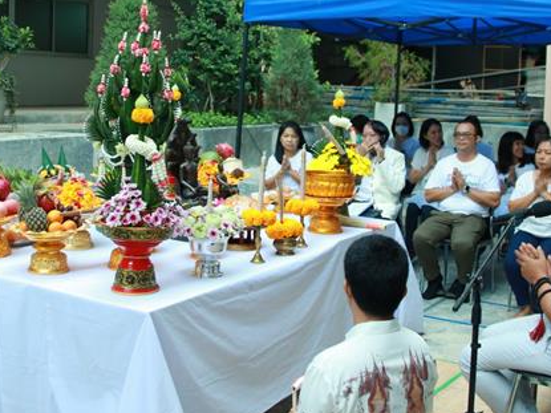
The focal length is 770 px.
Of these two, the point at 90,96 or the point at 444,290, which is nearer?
the point at 444,290

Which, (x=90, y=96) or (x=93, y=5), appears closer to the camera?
(x=90, y=96)

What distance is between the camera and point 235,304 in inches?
125

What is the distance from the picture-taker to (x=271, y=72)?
1245 cm

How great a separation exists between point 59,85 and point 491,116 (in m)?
8.30

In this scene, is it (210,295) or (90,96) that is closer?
(210,295)

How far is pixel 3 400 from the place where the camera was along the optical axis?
3.14 m

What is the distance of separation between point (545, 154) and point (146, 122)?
3.16 meters

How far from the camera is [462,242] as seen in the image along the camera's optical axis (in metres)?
5.62

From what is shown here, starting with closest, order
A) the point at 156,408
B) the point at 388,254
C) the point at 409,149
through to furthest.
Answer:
the point at 388,254
the point at 156,408
the point at 409,149

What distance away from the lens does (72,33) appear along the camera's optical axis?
14815 millimetres

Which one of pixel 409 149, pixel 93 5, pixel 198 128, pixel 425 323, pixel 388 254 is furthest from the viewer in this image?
pixel 93 5

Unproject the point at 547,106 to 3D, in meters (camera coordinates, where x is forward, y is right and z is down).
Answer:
(10.02, 3.59, -1.31)

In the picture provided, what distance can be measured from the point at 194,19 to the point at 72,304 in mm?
9664

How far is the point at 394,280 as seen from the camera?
1991mm

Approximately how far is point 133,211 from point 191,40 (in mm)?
9406

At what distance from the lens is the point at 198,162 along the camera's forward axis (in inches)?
176

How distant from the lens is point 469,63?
1610cm

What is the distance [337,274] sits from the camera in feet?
13.4

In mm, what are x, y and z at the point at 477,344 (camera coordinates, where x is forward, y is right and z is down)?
(2868, 749, 511)

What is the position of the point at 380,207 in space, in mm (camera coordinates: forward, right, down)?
(5997, 822, 9)

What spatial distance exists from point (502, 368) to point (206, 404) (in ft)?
3.98

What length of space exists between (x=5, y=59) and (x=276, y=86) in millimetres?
4662
